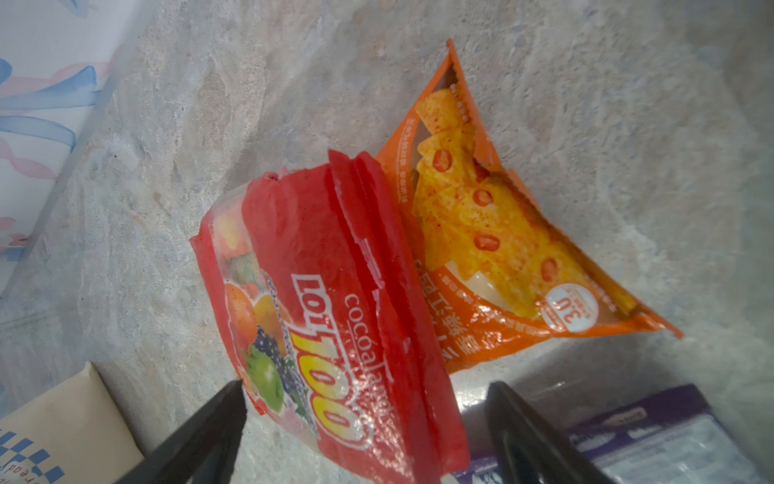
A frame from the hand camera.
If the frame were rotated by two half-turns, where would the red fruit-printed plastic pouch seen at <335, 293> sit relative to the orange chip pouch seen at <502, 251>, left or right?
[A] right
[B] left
[B] left
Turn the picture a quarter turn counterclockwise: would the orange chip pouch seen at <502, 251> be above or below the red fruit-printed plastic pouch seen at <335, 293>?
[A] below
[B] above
[B] above
